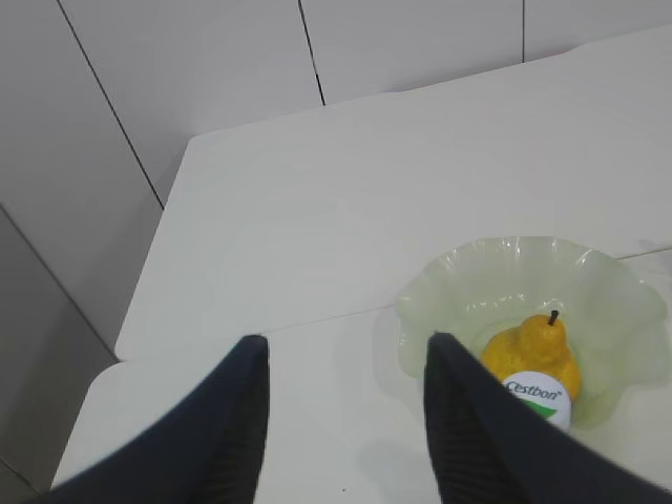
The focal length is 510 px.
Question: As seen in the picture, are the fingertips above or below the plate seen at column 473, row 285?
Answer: below

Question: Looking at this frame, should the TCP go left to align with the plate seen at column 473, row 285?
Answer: no

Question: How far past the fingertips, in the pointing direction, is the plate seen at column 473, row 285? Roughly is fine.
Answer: 0.37 m

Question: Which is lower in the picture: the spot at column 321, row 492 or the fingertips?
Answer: the spot at column 321, row 492

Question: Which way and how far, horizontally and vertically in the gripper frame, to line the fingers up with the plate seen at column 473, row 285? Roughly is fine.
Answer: 0.13 m right; 0.16 m down

